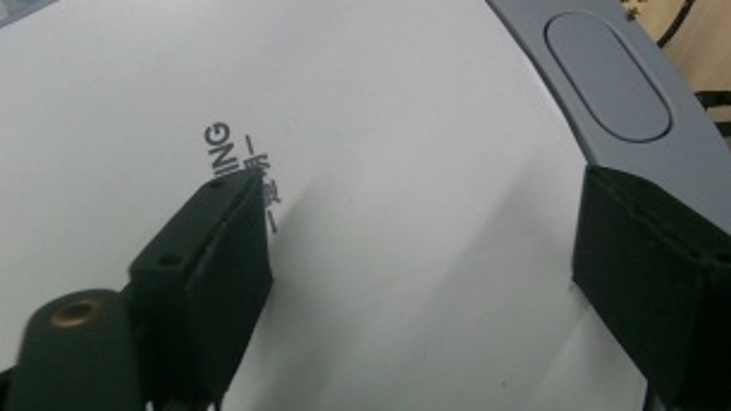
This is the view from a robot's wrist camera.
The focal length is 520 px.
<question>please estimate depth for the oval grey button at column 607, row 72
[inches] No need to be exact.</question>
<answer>I'd estimate 5 in.</answer>
